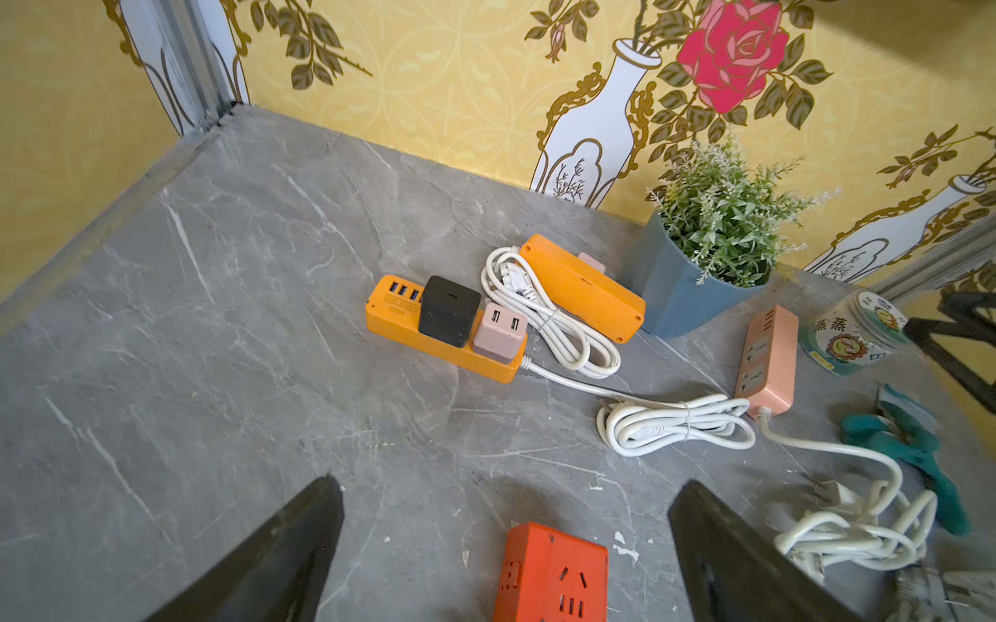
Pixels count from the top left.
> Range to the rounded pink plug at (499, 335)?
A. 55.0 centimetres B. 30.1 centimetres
B.
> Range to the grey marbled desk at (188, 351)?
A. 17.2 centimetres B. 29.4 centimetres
B.
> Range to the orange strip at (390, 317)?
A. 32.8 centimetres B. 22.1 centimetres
A.
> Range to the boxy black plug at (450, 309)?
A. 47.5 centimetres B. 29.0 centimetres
B.
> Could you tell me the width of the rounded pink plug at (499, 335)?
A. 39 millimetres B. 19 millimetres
A.
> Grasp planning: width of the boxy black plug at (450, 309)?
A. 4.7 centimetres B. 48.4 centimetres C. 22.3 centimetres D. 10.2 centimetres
A.
